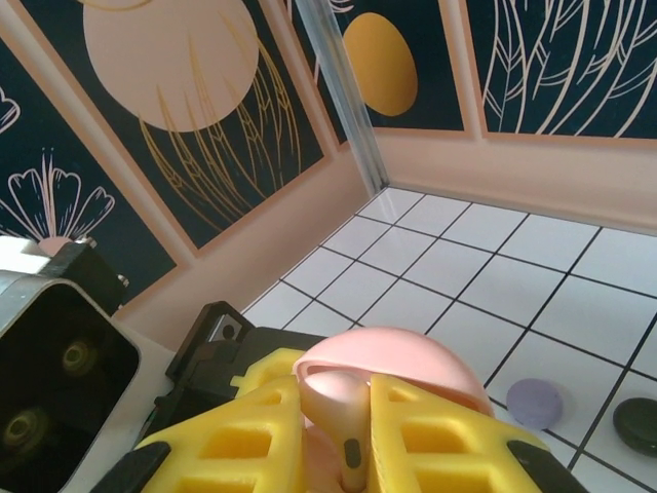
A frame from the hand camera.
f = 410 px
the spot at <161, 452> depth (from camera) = 6.1 centimetres
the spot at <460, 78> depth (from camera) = 60.4 centimetres
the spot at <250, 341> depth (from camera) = 13.4 centimetres
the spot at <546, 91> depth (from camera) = 52.3 centimetres
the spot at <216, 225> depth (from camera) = 70.9 centimetres
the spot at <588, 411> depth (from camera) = 37.9 centimetres
